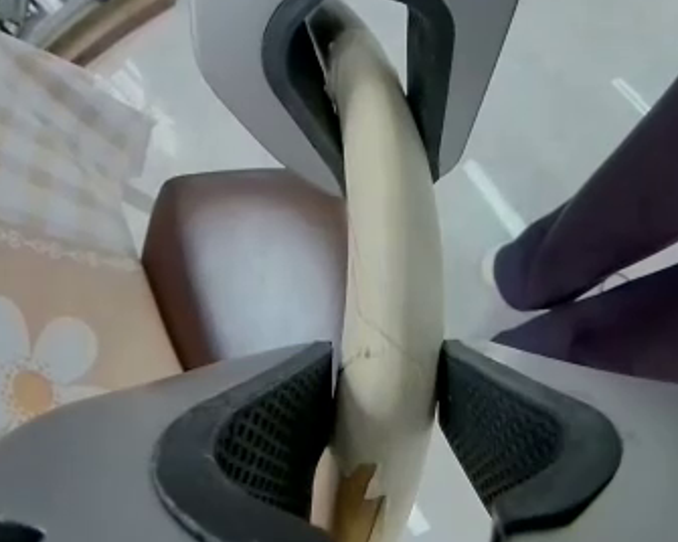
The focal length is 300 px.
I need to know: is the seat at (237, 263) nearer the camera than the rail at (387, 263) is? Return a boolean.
False
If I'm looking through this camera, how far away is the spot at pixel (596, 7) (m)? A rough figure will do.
0.73 m.
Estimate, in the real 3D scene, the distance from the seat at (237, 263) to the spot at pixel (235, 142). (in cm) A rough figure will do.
78 cm.
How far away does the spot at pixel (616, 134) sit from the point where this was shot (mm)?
682 mm.
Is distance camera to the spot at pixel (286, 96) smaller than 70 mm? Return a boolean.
False
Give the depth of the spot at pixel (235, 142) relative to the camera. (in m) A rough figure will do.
1.01 m.
